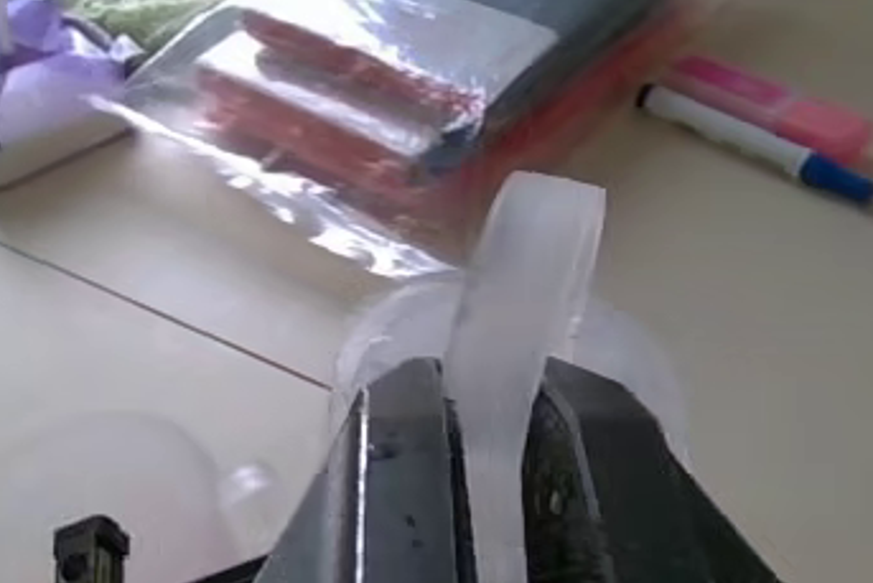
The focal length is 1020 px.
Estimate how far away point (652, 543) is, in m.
0.067
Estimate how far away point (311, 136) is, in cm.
47.6
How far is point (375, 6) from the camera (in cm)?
48.2
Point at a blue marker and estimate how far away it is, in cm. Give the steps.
Pixel: (752, 141)
Edges: (645, 92), (871, 197)
Span in the image = sqrt((871 - 645)^2 + (197 - 92)^2) = 249 px
Actual span: about 11.7 cm
Distance from the camera = focal length * actual span / span in the image = 1020 * 11.7 / 249 = 47.9 cm
